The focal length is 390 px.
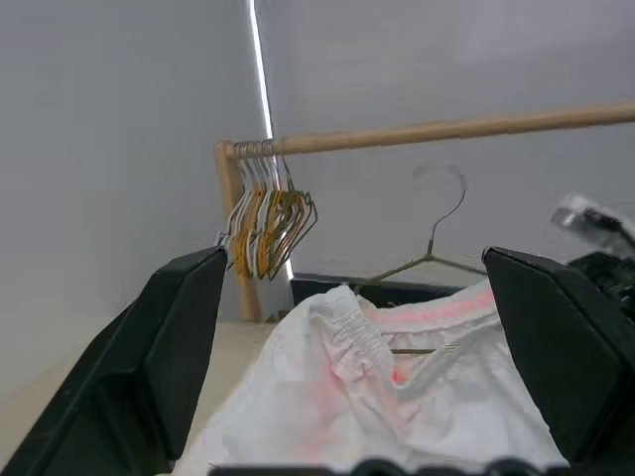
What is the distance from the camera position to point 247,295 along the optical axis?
702mm

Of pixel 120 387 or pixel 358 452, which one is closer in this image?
pixel 120 387

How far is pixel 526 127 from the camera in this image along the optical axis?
53.5 centimetres

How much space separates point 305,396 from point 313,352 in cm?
3.5

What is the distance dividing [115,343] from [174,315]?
10 millimetres

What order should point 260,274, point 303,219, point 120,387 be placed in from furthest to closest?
point 303,219
point 260,274
point 120,387

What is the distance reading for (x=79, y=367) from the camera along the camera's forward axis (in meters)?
0.061

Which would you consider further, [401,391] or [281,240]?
[281,240]

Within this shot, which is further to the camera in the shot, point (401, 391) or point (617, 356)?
point (401, 391)

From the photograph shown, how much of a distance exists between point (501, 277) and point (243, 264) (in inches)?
19.44

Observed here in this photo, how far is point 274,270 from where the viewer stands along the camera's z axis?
58.5cm

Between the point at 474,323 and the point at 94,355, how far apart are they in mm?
339

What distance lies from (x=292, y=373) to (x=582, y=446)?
0.857 feet

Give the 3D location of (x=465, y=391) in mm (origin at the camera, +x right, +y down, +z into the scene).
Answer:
(118, 119, 301)

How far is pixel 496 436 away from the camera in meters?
0.283

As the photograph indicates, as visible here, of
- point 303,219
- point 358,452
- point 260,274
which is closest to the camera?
point 358,452

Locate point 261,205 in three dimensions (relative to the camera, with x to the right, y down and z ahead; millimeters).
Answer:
(-86, -54, 633)

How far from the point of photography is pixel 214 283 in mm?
94

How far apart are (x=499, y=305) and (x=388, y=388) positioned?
0.737ft

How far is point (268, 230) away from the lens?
1.971 feet

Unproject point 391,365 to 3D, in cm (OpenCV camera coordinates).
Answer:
(6.2, 10.4, 31.7)

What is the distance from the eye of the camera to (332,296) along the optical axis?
1.133ft

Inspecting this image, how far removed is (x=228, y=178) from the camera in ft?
2.147
